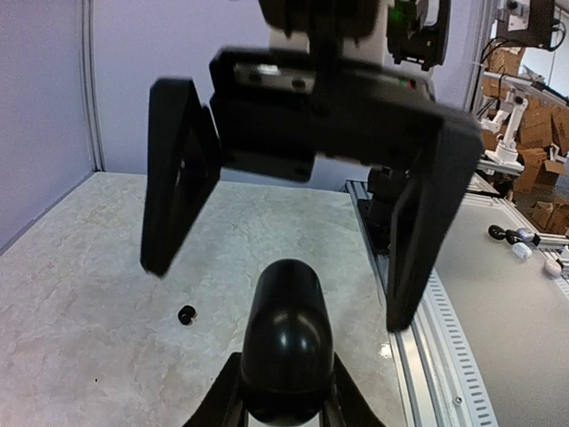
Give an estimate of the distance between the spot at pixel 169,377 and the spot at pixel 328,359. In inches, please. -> 12.1 in
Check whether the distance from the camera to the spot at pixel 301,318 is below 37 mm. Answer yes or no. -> no
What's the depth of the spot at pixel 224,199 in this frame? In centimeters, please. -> 67.0 cm
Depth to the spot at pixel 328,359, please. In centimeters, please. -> 7.5 cm
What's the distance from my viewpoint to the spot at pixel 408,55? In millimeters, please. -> 401 mm
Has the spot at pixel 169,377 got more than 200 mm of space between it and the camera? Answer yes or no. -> yes
